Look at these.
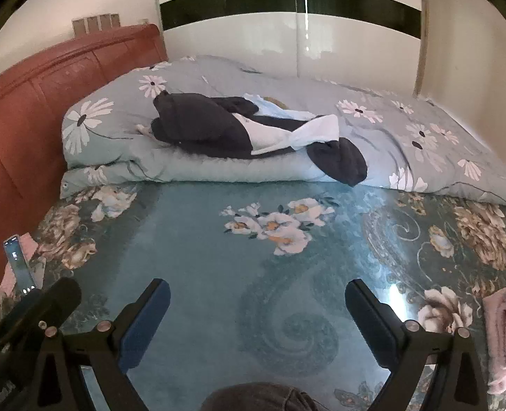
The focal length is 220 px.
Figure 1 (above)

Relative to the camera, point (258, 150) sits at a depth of 20.0 inches.
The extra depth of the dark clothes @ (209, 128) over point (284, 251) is 5.6 inches.
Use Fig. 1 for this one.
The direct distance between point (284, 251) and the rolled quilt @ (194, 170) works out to 11.4 inches.
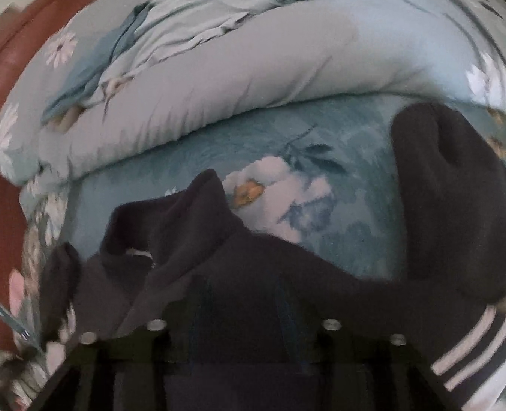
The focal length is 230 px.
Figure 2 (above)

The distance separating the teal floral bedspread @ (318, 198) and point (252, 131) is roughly 3.7 inches.
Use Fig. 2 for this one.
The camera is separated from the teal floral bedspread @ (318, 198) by 6.8 inches.
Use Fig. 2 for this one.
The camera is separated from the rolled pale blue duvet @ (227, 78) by 7.8 inches.
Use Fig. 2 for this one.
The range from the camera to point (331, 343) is 2.6 inches.
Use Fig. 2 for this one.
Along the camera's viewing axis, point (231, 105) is 8.3 inches out.
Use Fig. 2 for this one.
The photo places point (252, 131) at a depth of 8.5 inches.
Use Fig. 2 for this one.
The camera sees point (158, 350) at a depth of 2.4 inches.
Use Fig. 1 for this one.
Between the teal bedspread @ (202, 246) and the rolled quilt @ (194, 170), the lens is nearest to the teal bedspread.
